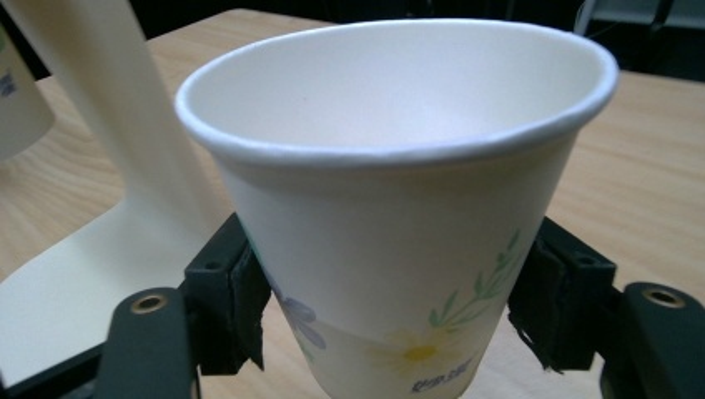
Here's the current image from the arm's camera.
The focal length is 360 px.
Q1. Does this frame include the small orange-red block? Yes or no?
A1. No

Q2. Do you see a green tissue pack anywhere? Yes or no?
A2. No

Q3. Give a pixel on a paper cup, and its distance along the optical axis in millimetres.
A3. column 399, row 200, 44 mm

